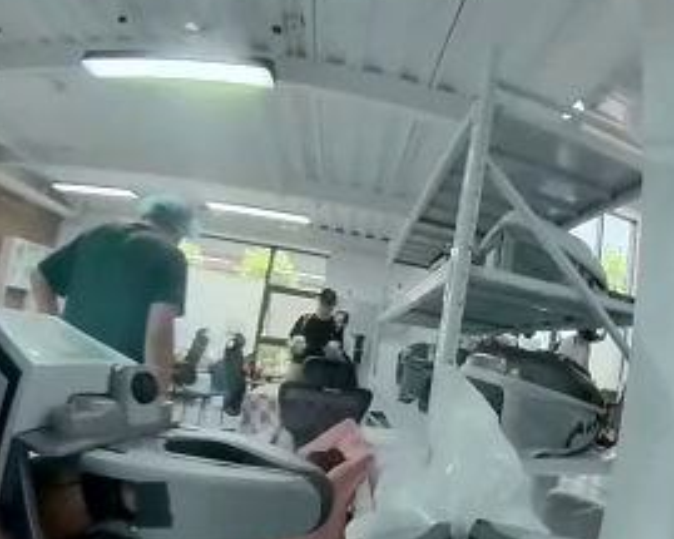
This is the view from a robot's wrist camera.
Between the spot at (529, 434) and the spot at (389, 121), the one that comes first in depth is the spot at (529, 434).
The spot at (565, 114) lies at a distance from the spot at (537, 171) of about 10.6 in.
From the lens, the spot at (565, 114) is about 32.4 in away.
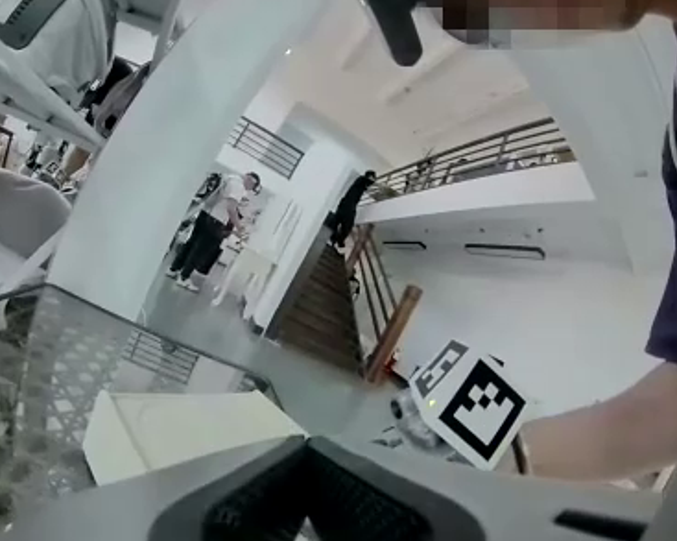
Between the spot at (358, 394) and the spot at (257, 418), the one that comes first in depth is the spot at (257, 418).
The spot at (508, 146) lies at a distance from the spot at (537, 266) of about 68.7 in.
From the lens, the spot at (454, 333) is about 168.8 in away.
